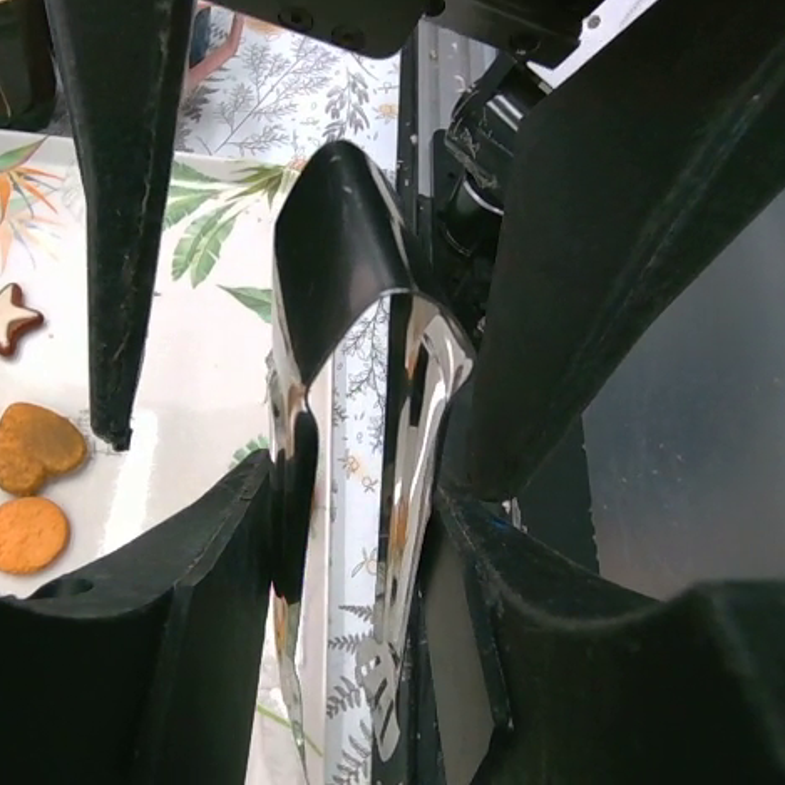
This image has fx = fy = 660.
<question>Which image direction, right or left, takes a centred tool toward the brown heart at (39, 446)?
(1) right (2) left</question>
<answer>(2) left</answer>
<question>To find the orange biscuit at (24, 538) in a copy of this photo flipped top-to-bottom, should you look on the right or left?
(1) left (2) right</question>
<answer>(1) left</answer>
<question>Moving the brown heart at (39, 446) away from the photo's centre by pushing: which side is the pusher on, right or left?
(1) right (2) left</question>
<answer>(1) right</answer>
